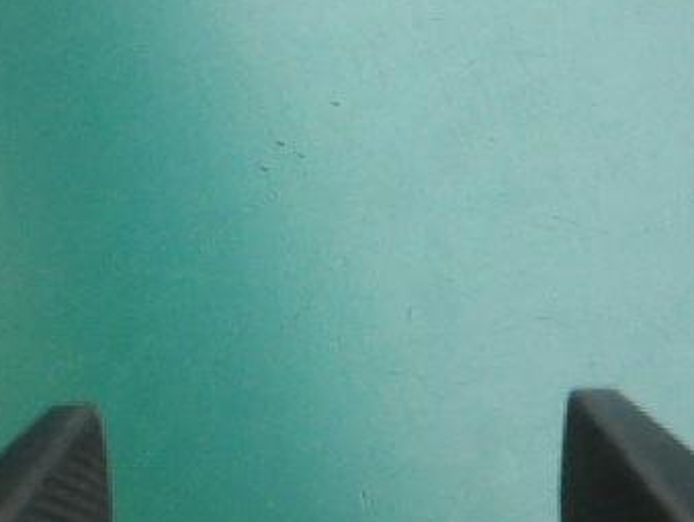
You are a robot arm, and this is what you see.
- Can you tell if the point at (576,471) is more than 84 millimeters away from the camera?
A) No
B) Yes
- B
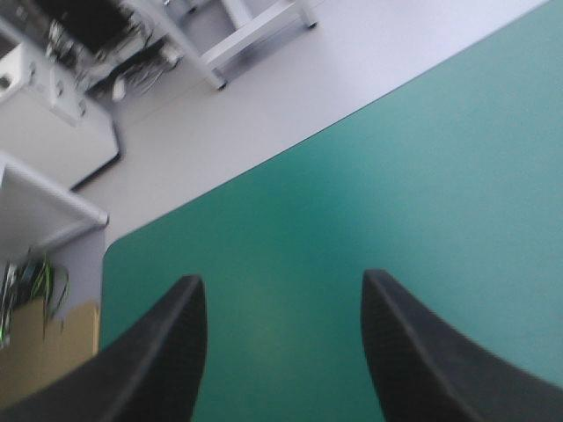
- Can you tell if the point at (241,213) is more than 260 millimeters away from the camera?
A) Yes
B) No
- A
